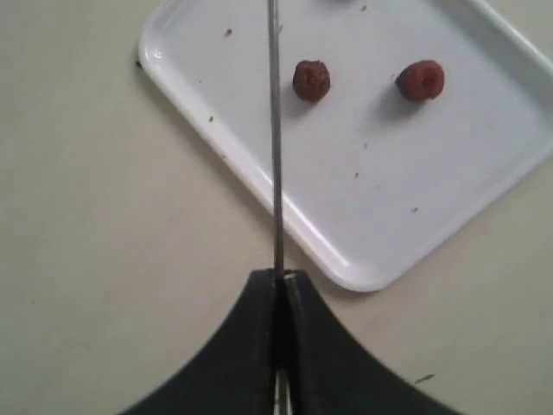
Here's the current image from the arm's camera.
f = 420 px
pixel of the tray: (416, 174)
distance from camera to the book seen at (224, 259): book not visible
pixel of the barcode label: barcode label not found
